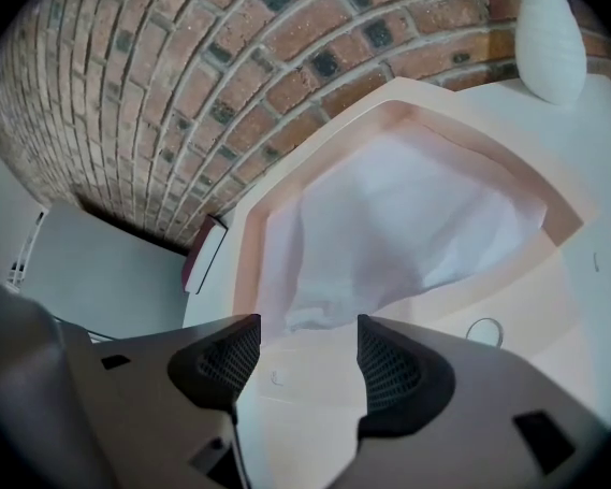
1. Depth-wise, which is further back, the surface at (424, 272) or the shallow beige box seen at (247, 255)?
shallow beige box seen at (247, 255)
2. what depth is the surface at (416, 232) at
Measure in cm. Roughly is fine. Digits only.
14
3. How far away does the surface at (217, 283) sit from the point where this was shot in cm? Roughly is fine. Digits only.
38
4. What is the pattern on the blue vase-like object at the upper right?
The vase-like object at the upper right is white, not blue.
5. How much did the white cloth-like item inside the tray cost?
The photo cannot show its price.
6. Could you estimate how far the surface at (295, 125) is from the camera in cm? Roughly is fine. Digits only.
26
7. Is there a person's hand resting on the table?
No, no hand is visible on the table.
